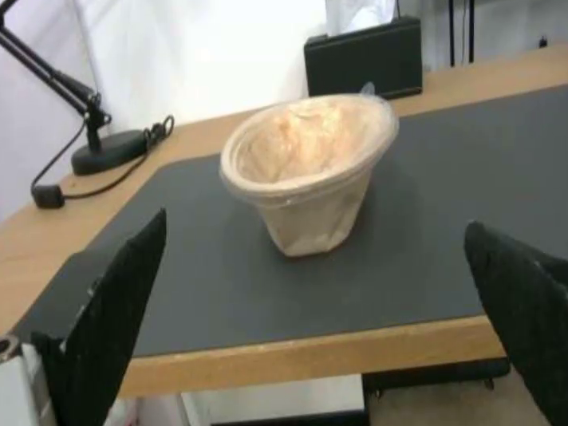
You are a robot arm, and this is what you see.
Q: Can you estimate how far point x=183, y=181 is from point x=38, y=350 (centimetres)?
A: 48.5 centimetres.
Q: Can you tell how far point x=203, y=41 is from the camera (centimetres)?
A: 82.5 centimetres.
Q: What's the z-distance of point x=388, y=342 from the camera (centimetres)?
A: 24.5 centimetres.
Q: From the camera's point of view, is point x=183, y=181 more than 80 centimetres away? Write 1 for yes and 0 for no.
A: 0
